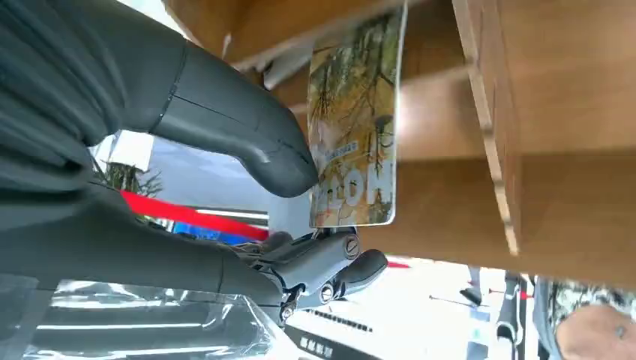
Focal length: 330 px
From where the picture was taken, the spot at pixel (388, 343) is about 5.54 metres away.
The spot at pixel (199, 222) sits 0.99 metres from the camera.
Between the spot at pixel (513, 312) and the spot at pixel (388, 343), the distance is 4.41 metres.
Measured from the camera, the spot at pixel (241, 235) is 1.14 metres away.
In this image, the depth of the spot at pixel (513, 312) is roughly 1.67 metres.
